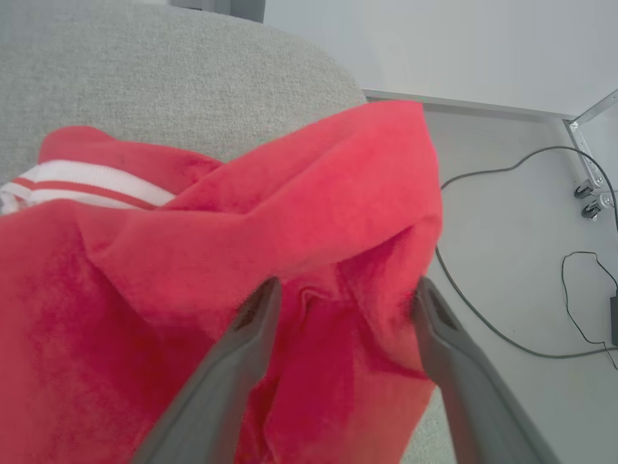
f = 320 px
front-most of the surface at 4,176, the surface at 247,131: the surface at 4,176
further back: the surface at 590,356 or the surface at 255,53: the surface at 590,356
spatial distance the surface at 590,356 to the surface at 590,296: 17.0 centimeters
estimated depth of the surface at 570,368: 76.4 centimeters
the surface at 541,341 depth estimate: 76.4 centimeters
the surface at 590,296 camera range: 84.6 centimeters
